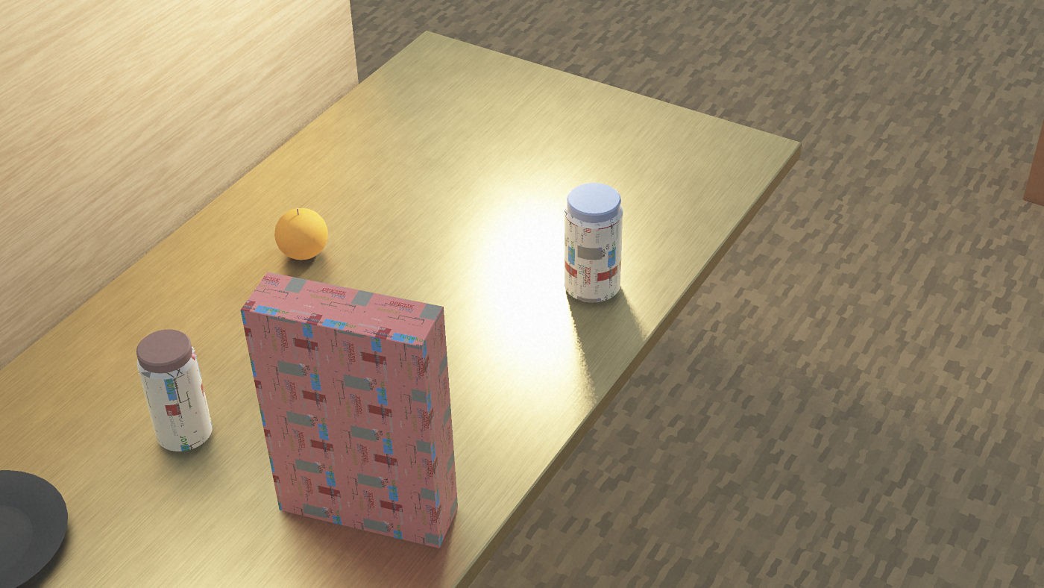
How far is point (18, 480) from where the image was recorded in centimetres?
160.2

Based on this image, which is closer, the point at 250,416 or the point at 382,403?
the point at 382,403

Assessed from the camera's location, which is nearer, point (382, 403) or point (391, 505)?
point (382, 403)

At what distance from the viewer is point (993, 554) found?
8.621ft

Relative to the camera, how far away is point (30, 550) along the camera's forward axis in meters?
1.53

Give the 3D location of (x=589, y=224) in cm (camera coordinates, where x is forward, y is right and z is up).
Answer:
(175.3, 8.3, 8.5)

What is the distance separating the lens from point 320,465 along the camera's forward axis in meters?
1.50

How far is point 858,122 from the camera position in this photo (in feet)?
12.18

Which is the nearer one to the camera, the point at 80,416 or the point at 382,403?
the point at 382,403

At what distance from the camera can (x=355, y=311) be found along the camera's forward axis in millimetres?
1382

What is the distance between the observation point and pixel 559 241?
193.5 cm

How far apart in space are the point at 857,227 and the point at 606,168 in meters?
1.47

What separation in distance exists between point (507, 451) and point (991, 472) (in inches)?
58.33

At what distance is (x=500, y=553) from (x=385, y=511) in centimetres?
116.1

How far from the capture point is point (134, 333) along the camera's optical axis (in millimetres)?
1808

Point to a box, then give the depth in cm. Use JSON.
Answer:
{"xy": [354, 406], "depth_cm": 142.7}

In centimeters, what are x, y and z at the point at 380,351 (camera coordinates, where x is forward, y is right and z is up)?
(136.4, -13.5, -5.5)

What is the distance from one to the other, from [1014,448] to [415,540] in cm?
169.0
